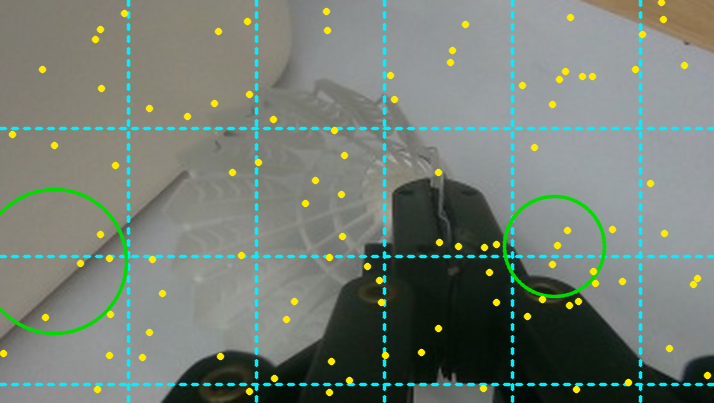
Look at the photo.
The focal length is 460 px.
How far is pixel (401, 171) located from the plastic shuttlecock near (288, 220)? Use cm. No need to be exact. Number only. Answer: 4
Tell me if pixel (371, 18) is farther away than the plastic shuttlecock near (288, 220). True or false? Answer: true
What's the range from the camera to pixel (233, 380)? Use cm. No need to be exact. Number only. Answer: 6
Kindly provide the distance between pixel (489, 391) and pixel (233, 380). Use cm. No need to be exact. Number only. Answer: 11
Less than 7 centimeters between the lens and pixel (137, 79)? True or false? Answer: false
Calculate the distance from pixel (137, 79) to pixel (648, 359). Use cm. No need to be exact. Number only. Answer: 18
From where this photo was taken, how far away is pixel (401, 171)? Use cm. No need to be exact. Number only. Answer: 16
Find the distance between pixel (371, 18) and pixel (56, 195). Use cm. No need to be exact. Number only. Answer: 16
